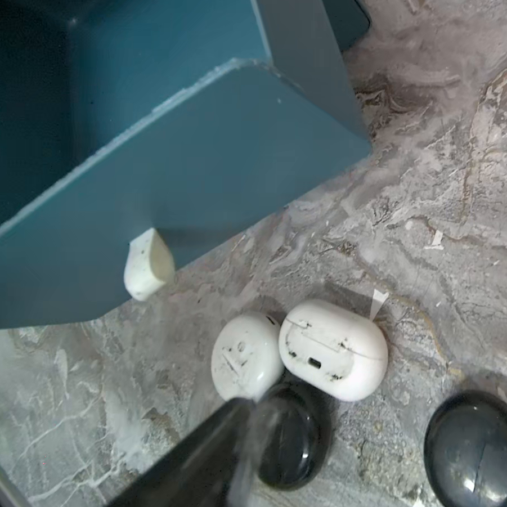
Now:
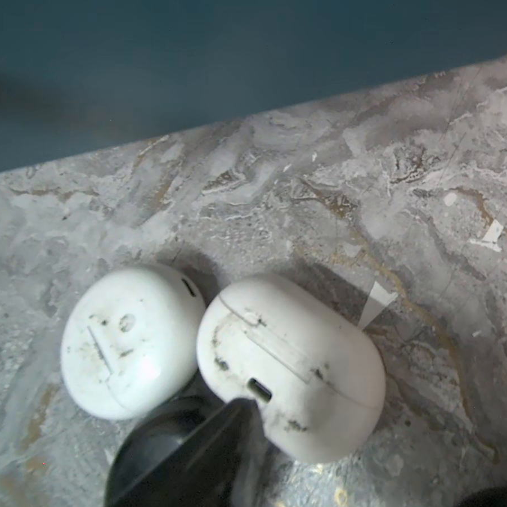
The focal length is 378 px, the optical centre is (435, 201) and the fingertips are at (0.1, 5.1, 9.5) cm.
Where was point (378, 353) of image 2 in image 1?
[381, 330]
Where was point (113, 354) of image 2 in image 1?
[237, 365]
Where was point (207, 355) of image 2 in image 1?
[285, 351]
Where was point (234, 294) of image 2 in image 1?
[293, 314]
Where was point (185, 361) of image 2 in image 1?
[277, 362]
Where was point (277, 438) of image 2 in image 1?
[327, 387]
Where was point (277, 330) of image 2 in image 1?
[318, 327]
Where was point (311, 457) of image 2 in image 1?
[349, 395]
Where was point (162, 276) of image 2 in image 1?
[255, 316]
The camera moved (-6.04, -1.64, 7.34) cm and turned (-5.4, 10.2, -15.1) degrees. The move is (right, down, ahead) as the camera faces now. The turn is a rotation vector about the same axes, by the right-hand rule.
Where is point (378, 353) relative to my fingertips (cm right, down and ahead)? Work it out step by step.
Same point in image 1: (381, 330)
Lens distortion: small
With the camera's turn undone = (381, 330) rotated by (5.4, -10.2, 15.1) degrees = (284, 269)
Parallax in x = 284 − 378 = -94 px
Pixels from centre = 284 − 435 = -151 px
Depth = (focal length × move right − pixels from centre × move ahead) ÷ parallax = (378 × (-6.04) − (-151) × 7.34) ÷ (-94) = (-2283.12 − (-1108.34)) ÷ (-94) = -1174.78 ÷ (-94) = 12.5 cm
Right of the camera ≈ -1.9 cm
Down from the camera ≈ 4.6 cm
From the fingertips = (right, down, depth) − fingertips = (-1.9, 4.6, 12.5) − (0.1, 5.1, 9.5) = (-2.0, -0.5, 3.0) cm
Between the fingers? no
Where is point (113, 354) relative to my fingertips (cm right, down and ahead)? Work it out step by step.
Same point in image 1: (237, 365)
Lens distortion: small
With the camera's turn undone = (237, 365) rotated by (5.4, -10.2, 15.1) degrees = (113, 271)
Parallax in y = 271 − 354 = -83 px
Pixels from centre = 271 − 201 = 70 px
Depth = (focal length × move down − pixels from centre × move ahead) ÷ parallax = (378 × (-1.64) − 70 × 7.34) ÷ (-83) = (-619.92 − 513.8) ÷ (-83) = -1133.72 ÷ (-83) = 13.7 cm
Right of the camera ≈ -11.7 cm
Down from the camera ≈ 5.1 cm
From the fingertips = (right, down, depth) − fingertips = (-11.7, 5.1, 13.7) − (0.1, 5.1, 9.5) = (-11.8, 0.0, 4.2) cm
Between the fingers? no
